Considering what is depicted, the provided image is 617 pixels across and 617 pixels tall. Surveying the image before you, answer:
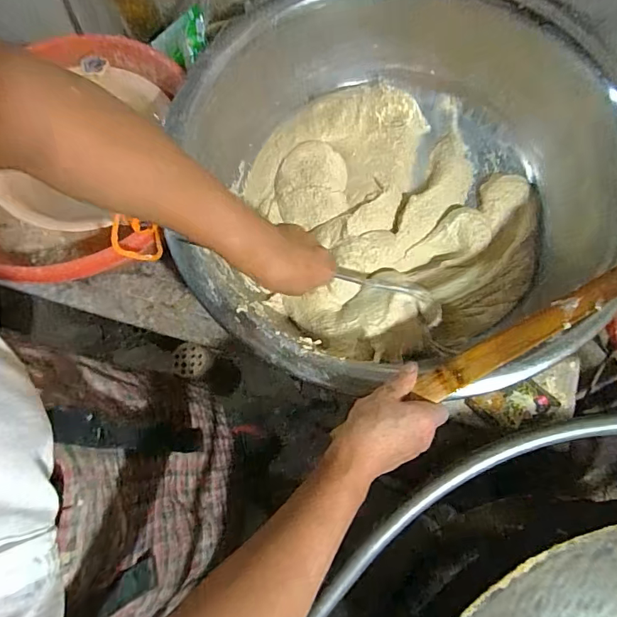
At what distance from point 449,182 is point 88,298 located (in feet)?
1.94

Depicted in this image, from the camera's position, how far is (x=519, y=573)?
0.36m

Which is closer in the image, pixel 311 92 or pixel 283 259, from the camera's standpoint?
pixel 283 259

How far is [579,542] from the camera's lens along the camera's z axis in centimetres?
36.5

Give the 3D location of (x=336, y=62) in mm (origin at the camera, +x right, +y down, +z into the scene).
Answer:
(48, -403, 694)

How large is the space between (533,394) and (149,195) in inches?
21.10

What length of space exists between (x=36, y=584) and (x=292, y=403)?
3.408 feet

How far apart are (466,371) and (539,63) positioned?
0.49m

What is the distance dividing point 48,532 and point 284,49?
675 mm

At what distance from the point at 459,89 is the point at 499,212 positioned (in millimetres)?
231

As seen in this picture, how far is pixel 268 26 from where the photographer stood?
2.088 ft

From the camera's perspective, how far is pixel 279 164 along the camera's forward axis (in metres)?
0.70

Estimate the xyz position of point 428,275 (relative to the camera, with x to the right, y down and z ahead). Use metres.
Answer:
(0.178, -0.050, 0.630)

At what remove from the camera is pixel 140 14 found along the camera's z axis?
80.7 cm

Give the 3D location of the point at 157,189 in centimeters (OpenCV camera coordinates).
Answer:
(-10.9, -8.9, 33.1)

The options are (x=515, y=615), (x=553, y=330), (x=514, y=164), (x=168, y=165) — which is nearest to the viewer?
(x=168, y=165)

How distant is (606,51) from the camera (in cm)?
53.2

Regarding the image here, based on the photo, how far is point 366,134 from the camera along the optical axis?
2.294 feet

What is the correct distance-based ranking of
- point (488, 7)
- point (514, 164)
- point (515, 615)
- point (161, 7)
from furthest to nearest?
point (161, 7) > point (514, 164) > point (488, 7) > point (515, 615)

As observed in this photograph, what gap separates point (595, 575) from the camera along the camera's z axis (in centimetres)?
35.7

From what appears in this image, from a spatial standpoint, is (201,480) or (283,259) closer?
(283,259)

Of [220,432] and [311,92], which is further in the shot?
[220,432]

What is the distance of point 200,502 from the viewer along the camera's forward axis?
67.6 cm
